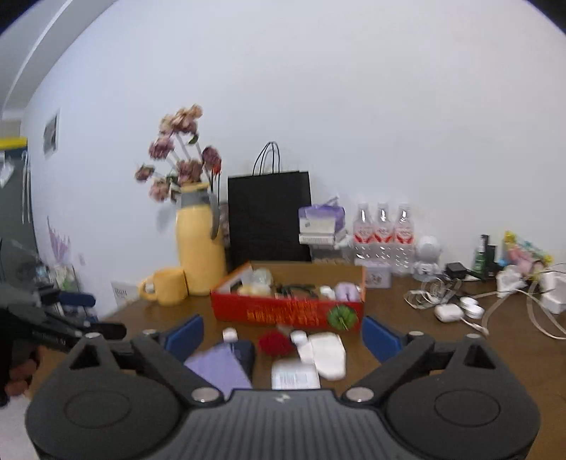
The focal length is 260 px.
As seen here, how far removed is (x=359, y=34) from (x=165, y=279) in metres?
0.96

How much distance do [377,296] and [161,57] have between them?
1.30 m

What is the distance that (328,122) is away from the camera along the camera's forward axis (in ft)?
2.42

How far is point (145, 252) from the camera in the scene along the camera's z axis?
1150 millimetres

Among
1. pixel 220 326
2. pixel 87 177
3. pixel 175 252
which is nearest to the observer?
pixel 220 326

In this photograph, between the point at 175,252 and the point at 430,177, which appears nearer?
the point at 430,177

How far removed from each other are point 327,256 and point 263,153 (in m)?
0.40

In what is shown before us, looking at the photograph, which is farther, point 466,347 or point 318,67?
point 318,67

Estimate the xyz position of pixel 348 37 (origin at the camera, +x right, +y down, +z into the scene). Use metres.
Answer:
(0.210, -0.711, 0.623)

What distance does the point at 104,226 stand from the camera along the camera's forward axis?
4.040 feet

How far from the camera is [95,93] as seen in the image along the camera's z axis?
1034mm

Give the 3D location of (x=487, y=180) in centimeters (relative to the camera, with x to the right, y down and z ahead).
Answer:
(63.0, -22.8, 61.1)

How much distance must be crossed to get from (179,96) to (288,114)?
1.620 ft

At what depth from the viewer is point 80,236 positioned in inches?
53.57

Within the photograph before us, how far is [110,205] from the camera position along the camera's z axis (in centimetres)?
116.5

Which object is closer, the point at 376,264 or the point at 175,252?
the point at 376,264

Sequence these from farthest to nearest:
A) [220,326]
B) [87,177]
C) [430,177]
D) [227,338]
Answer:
1. [87,177]
2. [430,177]
3. [220,326]
4. [227,338]

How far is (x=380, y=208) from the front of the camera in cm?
74.2

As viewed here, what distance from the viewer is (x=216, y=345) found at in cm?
43.8

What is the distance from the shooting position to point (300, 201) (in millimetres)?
728

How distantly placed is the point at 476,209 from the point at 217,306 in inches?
31.08

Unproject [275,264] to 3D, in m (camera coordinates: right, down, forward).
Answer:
(-0.024, 0.028, 0.738)

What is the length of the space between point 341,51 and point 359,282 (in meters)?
0.73
